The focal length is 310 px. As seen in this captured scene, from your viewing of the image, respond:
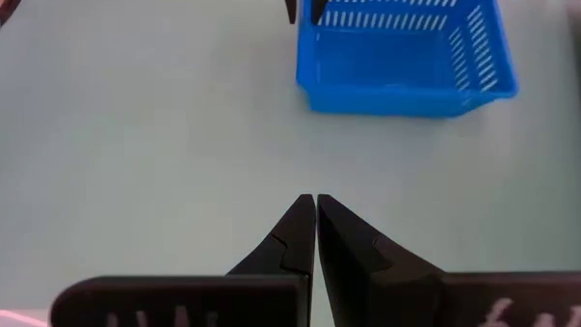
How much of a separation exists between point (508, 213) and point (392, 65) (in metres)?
0.15

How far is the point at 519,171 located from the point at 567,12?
185 mm

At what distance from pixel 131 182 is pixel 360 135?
0.19 m

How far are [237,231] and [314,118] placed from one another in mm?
110

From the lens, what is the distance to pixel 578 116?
10.48 inches

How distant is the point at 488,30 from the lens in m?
0.24

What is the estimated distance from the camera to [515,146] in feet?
0.84

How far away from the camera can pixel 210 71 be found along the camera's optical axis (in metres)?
0.28

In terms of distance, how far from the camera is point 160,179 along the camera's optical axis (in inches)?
9.61

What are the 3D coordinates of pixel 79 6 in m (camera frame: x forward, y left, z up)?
(0.297, 0.203, 0.151)

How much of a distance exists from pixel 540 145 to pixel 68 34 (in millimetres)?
427

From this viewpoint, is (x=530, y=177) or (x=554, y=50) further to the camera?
(x=554, y=50)

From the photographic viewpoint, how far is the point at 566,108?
0.880 feet

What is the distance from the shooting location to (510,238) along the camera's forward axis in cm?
23.3

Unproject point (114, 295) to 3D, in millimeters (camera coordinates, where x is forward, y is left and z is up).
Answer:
(34, 19, -14)

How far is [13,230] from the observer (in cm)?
23.1

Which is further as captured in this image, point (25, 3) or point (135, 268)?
point (25, 3)

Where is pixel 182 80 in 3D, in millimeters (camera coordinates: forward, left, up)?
(272, 94, 72)

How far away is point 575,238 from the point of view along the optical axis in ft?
0.76

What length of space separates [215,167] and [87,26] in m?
0.19
